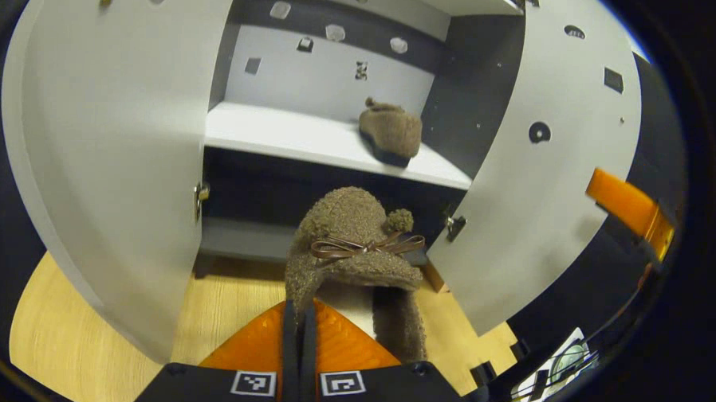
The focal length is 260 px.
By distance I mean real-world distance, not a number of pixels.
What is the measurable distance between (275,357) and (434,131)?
70.8 cm

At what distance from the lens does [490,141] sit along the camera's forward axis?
18.62 inches

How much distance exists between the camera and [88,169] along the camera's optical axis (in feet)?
0.22

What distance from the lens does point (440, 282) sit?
0.64 m

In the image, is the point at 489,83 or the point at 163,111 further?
the point at 489,83

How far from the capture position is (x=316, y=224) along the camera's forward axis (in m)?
0.17

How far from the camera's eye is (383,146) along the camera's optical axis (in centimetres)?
38.8

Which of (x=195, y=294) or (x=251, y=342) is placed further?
(x=195, y=294)

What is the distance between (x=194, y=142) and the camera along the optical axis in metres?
0.25

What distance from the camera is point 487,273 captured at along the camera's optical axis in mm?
422

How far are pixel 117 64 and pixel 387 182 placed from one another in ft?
2.38

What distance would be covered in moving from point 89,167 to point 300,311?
0.14 m

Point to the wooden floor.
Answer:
(68, 353)

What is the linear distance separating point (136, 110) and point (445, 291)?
76.4 centimetres

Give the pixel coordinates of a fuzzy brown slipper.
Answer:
(358, 248)

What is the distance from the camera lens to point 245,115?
1.440 feet

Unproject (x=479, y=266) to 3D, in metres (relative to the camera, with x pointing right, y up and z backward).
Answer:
(0.243, -0.143, -0.446)

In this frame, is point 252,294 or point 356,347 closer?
point 356,347

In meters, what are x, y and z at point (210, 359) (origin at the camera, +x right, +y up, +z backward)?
(-0.052, -0.072, -0.069)

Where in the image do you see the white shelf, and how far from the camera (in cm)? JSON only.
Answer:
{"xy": [283, 133], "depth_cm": 39.7}
